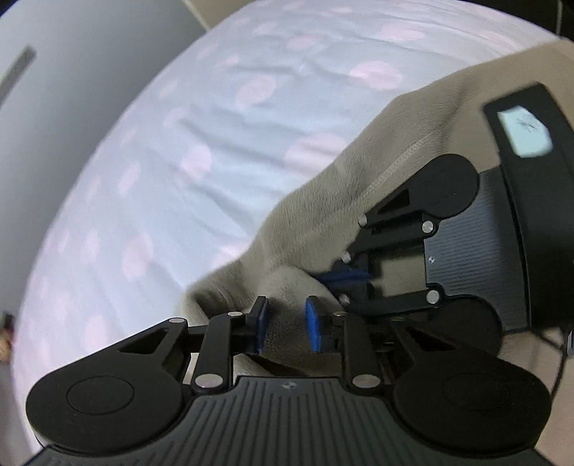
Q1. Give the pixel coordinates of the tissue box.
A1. Tissue box not visible

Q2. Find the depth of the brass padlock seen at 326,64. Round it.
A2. No brass padlock visible

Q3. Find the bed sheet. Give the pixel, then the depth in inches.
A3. 172,151, 15 inches

